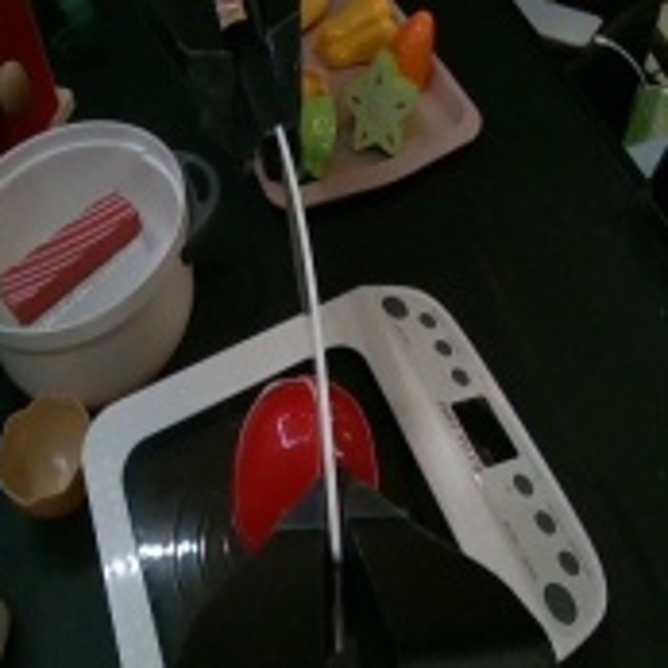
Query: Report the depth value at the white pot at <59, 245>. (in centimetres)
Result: approx. 28.5 centimetres
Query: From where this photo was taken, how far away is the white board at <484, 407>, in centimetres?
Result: approx. 24.0 centimetres
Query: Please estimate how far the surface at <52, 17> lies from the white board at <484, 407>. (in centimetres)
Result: approx. 37.1 centimetres
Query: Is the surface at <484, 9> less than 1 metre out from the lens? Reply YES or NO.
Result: YES
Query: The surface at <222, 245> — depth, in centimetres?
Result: approx. 32.5 centimetres
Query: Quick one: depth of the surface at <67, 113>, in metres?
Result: approx. 0.383 metres
